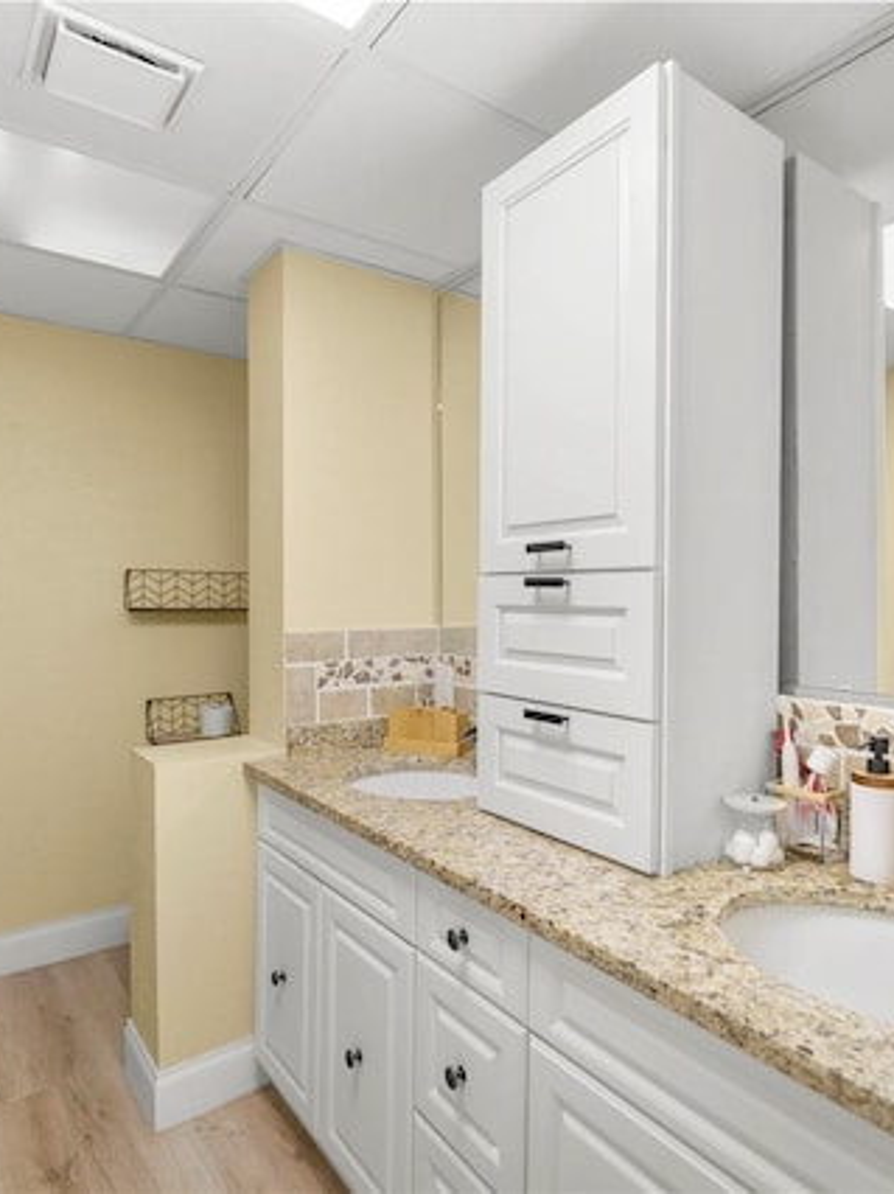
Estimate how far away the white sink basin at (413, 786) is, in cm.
216.8
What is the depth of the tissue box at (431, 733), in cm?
234.6
